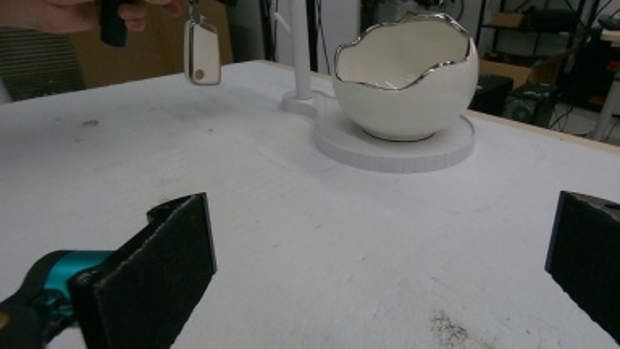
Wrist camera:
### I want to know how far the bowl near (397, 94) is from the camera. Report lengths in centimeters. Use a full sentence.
The depth of the bowl near (397, 94) is 28.0 cm.

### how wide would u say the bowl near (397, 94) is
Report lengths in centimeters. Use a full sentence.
Width-wise, the bowl near (397, 94) comes in at 12.5 cm.

